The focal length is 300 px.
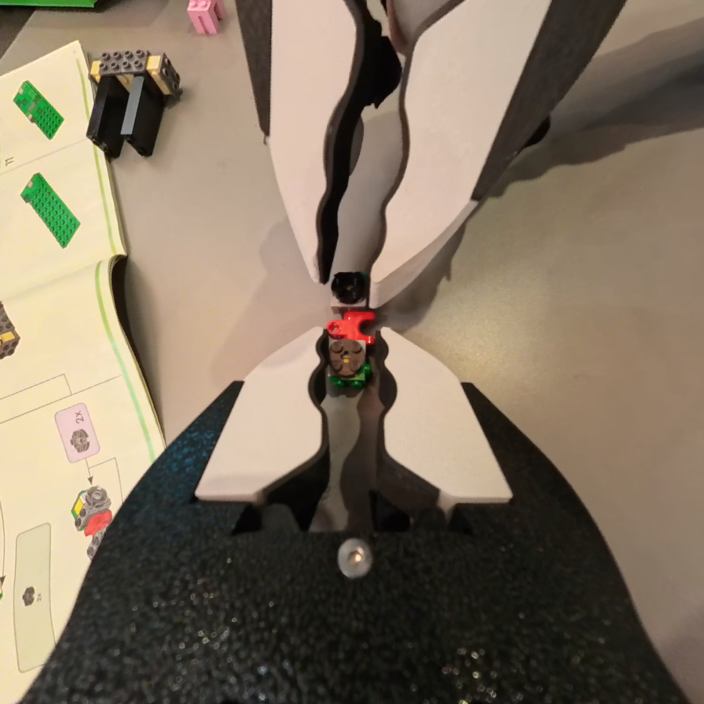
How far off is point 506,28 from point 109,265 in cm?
18.9

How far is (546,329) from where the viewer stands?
14.0cm

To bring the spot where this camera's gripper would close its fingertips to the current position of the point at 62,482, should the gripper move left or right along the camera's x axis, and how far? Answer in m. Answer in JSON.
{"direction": "left", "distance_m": 0.140}

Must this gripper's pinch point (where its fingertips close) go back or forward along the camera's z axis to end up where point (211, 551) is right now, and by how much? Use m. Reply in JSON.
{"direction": "back", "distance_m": 0.094}

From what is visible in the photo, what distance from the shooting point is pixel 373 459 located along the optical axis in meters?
0.133

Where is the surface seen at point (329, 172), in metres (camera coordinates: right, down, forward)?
(-0.008, -0.060, 0.098)

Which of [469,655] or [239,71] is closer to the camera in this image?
[469,655]

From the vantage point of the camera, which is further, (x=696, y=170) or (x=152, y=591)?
(x=696, y=170)

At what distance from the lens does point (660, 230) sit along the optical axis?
146mm

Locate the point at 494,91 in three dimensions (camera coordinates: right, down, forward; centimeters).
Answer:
(3.5, -6.3, 7.2)

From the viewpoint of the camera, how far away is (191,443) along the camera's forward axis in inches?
2.91

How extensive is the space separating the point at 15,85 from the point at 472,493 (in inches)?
15.53

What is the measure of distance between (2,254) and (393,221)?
0.244 metres

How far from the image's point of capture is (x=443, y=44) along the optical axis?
2.78 inches

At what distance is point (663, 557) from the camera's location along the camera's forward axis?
0.371ft

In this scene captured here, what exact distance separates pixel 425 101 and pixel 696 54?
0.228 metres

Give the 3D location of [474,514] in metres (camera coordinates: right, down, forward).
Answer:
(0.025, 0.033, 0.060)

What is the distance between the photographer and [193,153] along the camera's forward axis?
192mm

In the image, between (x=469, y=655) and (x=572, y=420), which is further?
(x=572, y=420)

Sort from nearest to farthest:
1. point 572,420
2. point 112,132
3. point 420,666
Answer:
point 420,666 < point 572,420 < point 112,132

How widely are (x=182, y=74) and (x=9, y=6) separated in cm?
20.9

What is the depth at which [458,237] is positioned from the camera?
6.19 inches

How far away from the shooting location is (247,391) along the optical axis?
0.296 feet

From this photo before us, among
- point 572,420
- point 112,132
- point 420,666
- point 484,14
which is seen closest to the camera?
point 420,666

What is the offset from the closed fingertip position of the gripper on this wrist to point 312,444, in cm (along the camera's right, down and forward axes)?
(-1.0, 3.2, -7.0)

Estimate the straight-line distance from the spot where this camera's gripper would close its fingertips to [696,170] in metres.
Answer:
0.197

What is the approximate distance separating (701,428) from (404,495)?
0.467ft
